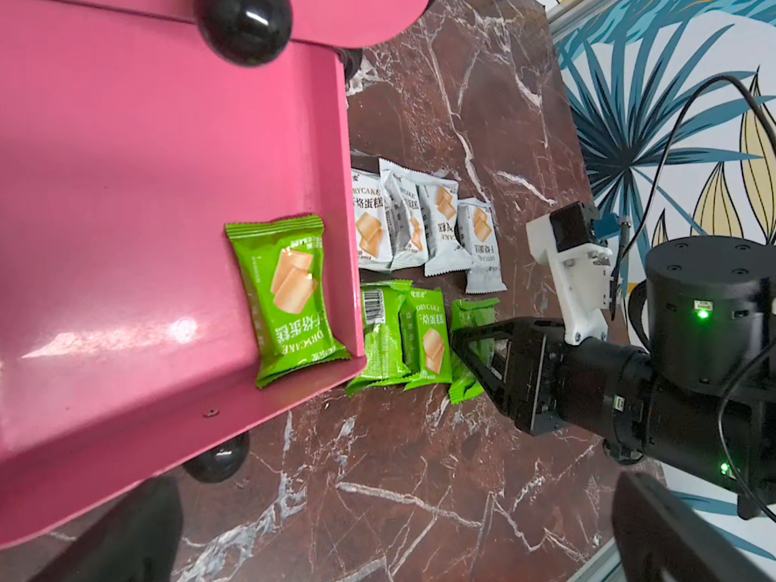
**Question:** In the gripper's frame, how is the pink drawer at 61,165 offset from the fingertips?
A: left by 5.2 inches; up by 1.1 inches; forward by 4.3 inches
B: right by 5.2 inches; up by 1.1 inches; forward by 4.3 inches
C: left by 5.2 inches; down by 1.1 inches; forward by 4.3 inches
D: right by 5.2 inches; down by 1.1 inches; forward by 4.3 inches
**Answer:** A: left by 5.2 inches; up by 1.1 inches; forward by 4.3 inches

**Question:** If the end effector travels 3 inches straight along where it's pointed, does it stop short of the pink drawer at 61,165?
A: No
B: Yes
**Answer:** B: Yes

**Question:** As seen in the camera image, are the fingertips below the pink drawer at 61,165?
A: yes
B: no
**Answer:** A: yes

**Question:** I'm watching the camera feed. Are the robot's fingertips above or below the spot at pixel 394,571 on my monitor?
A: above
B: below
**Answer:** A: above

